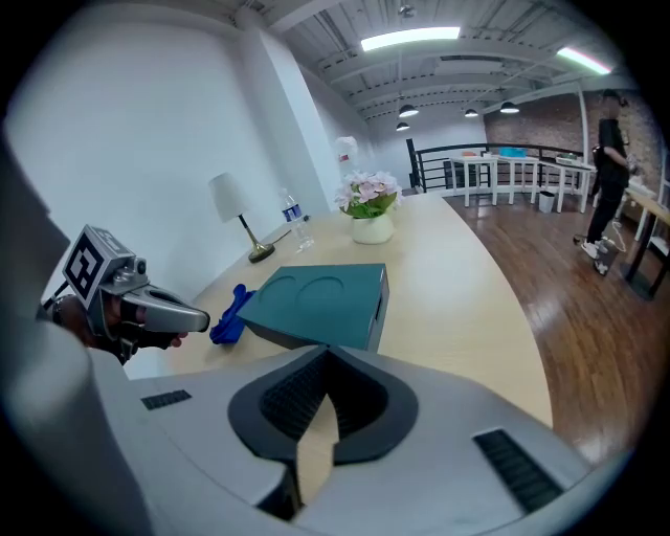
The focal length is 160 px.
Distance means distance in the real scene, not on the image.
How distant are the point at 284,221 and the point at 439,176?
4073 mm

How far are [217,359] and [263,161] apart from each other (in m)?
1.21

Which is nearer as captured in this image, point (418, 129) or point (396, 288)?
point (396, 288)

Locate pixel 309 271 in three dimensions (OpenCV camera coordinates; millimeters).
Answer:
(-43, 12, 303)

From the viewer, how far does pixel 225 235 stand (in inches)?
29.64

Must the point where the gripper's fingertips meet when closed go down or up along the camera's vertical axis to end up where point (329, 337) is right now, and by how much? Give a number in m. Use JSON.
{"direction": "down", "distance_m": 0.031}

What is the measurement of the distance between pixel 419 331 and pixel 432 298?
68 mm

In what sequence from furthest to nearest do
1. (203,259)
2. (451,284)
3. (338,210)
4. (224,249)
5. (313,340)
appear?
1. (338,210)
2. (224,249)
3. (203,259)
4. (451,284)
5. (313,340)

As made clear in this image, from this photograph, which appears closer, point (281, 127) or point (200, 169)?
point (200, 169)

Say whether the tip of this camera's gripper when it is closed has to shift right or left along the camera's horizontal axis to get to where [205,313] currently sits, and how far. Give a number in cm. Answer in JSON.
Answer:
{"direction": "left", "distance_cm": 14.6}

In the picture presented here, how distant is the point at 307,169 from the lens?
111.6 centimetres

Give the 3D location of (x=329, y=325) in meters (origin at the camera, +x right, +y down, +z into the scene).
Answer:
(-0.003, 0.074, 0.190)

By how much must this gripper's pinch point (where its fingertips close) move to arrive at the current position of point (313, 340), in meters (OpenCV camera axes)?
(-0.015, 0.038, 0.073)

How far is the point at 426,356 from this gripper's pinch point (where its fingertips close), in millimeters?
160

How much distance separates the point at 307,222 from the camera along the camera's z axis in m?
0.92

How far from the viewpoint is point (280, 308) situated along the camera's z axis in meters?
0.25

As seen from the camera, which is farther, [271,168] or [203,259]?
[271,168]

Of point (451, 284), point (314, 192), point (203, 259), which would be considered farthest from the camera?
point (314, 192)

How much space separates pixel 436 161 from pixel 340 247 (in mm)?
4398

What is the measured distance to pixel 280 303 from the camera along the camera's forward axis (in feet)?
0.84

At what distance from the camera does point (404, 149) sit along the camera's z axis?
4.01 m

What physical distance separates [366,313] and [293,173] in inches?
52.02

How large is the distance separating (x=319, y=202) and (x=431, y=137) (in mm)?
5196

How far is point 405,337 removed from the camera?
20.5cm

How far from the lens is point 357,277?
24.3 centimetres

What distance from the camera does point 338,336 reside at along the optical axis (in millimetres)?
172

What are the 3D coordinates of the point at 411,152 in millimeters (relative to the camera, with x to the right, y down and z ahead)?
(1904, -2689, 3036)
